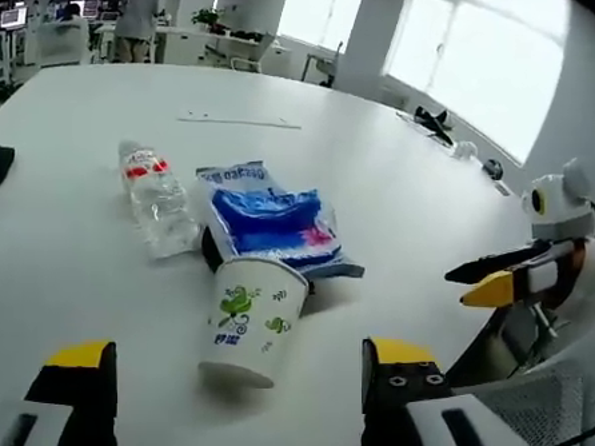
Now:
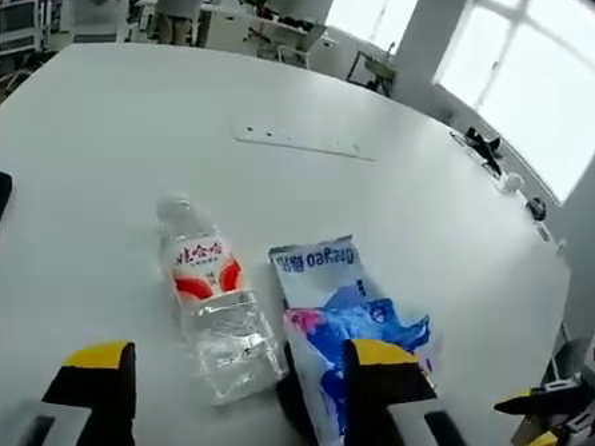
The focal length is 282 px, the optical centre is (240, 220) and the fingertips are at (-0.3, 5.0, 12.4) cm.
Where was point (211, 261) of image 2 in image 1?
[148, 160]
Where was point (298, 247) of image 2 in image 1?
[217, 168]
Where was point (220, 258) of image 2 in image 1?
[155, 159]
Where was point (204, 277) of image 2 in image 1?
[144, 166]
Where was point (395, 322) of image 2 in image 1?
[291, 200]
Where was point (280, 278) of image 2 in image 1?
[205, 187]
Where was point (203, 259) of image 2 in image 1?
[143, 159]
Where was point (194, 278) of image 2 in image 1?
[137, 167]
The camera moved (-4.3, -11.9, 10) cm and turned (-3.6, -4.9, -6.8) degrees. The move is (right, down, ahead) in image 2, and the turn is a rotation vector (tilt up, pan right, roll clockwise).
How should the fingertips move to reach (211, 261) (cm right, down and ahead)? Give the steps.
Match in image 1: (148, 160)
Lens distortion: small
Without the rotation = (148, 160) rotated by (3.6, 4.9, 6.8) degrees = (181, 134)
Shift in y = 134 - 261 = -127 px
Pixels from centre = 134 - 220 = -86 px
Depth = (focal length * move down - pixels from centre * move ahead) / shift = (282 * (-11.9) - (-86) * 10) / (-127) = (-3355.8 - (-860)) / (-127) = -2495.8 / (-127) = 19.7 cm
Right of the camera = (x - centre x) * depth / focal length = (211 - 240) * 19.7 / 282 = -2.0 cm
Down from the camera = (y - centre y) * depth / focal length = (261 - 220) * 19.7 / 282 = 2.9 cm
Offset = (right, down, depth) - fingertips = (-2.0, 2.9, 19.7) - (-0.3, 5.0, 12.4) = (-1.7, -2.1, 7.3) cm
If I closed now, would that point be between the fingertips? no
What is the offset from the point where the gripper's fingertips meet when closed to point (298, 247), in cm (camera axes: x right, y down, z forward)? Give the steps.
Match in image 1: (217, 168)
Lens distortion: small
Without the rotation = (217, 168) rotated by (3.6, 4.9, 6.8) degrees = (248, 149)
Shift in y = 149 - 247 = -98 px
Pixels from centre = 149 - 220 = -71 px
Depth = (focal length * move down - pixels from centre * move ahead) / shift = (282 * (-11.9) - (-71) * 10) / (-98) = (-3355.8 - (-710)) / (-98) = -2645.8 / (-98) = 27.0 cm
Right of the camera = (x - centre x) * depth / focal length = (298 - 240) * 27.0 / 282 = 5.6 cm
Down from the camera = (y - centre y) * depth / focal length = (247 - 220) * 27.0 / 282 = 2.6 cm
Offset = (right, down, depth) - fingertips = (5.6, 2.6, 27.0) - (-0.3, 5.0, 12.4) = (5.9, -2.4, 14.6) cm
If I closed now, would that point be between the fingertips? no
